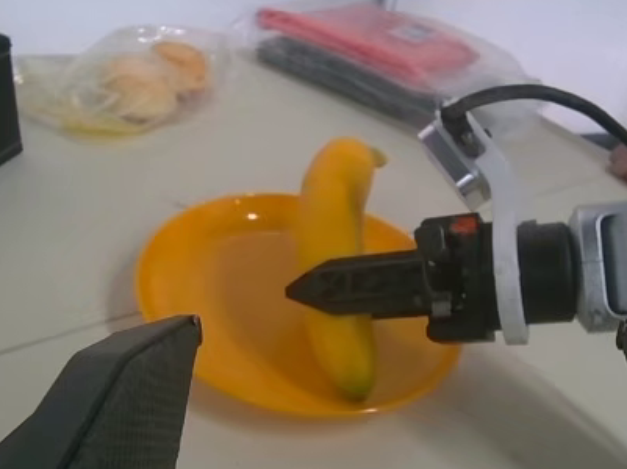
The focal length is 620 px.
Seen from the camera, point (357, 349) lies at a depth of 0.294 m.
Seen from the camera, of point (33, 172) and point (435, 325) the further one is point (33, 172).
The camera sees point (333, 302) at a depth of 0.284 m.
The camera sees point (249, 411) at a depth of 0.298 m.
Taking depth into account, point (444, 446) and point (33, 172) are 0.343 m apart.
The estimated depth of point (71, 452) from the camera is 0.061 m.
The camera depth at point (444, 446) is 0.298 m.
